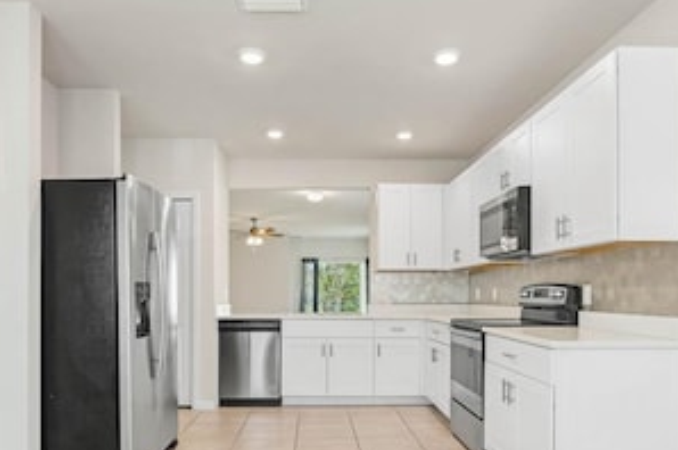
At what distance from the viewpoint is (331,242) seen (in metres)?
12.0

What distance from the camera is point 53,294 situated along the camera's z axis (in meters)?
3.16

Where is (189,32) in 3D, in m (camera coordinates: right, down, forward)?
(-0.81, -1.02, 3.47)

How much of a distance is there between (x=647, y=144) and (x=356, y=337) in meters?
3.55

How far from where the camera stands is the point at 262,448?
4.11 m

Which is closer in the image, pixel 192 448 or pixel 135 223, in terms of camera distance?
pixel 135 223

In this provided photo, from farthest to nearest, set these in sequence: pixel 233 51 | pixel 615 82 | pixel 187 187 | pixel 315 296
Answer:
pixel 315 296 → pixel 187 187 → pixel 233 51 → pixel 615 82

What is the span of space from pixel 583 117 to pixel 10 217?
9.33 feet

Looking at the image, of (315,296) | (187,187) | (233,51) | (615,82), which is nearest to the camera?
(615,82)

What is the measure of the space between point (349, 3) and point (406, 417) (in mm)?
3492

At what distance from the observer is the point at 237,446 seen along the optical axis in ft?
13.7

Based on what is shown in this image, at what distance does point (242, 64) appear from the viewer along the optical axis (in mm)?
3942

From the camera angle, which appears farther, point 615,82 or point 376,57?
point 376,57

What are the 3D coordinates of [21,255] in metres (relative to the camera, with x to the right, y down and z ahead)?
(-1.56, 0.16, 2.98)

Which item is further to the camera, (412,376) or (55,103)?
(412,376)

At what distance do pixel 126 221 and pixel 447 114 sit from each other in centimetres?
279

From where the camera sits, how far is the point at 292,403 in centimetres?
577

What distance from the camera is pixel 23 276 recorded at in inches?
117

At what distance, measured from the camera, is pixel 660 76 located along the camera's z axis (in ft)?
9.28

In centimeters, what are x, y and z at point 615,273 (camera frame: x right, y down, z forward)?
(150, 28, 338)

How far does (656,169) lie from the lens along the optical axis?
9.14ft

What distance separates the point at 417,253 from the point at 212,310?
2061 millimetres

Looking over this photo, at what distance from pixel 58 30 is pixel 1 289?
1.45 meters
